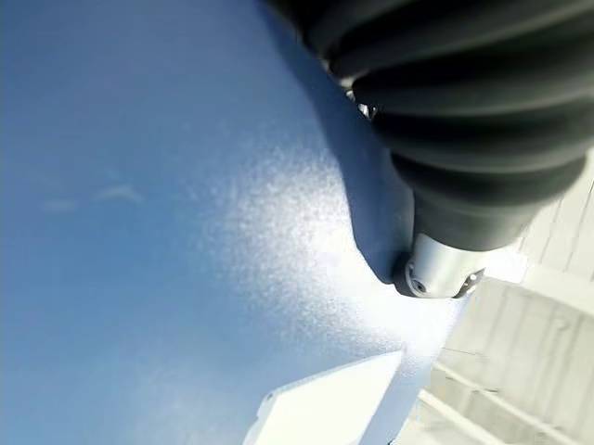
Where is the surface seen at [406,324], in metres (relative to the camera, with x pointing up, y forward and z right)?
(-0.042, 0.141, 0.050)

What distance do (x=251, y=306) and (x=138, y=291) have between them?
2.9cm

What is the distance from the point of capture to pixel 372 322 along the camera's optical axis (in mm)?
123

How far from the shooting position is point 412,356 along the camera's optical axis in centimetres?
15.9

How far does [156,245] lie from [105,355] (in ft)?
0.086

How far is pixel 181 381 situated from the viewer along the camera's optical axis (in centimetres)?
7.6

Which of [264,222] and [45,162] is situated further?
[264,222]

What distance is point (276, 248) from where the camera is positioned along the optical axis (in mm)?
80

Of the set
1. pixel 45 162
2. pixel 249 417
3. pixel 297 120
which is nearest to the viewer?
pixel 45 162

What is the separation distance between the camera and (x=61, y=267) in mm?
53

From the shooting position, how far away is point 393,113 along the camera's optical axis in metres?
0.066

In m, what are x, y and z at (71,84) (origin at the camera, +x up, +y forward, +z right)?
(0.024, 0.046, -0.037)

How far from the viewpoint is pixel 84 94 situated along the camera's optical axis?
0.154ft

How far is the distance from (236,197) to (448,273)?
0.070 m

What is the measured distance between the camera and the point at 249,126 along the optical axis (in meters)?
0.063

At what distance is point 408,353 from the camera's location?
0.154m

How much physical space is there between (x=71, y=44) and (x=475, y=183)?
0.077 m

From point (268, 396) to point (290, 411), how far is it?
0.017 meters

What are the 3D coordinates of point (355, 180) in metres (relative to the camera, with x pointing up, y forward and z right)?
(0.018, 0.087, 0.016)

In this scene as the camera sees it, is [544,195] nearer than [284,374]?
Yes

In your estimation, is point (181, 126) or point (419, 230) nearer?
point (181, 126)

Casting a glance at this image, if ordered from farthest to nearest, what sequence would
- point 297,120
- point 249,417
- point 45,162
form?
point 249,417 → point 297,120 → point 45,162

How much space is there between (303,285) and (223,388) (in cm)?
3.8
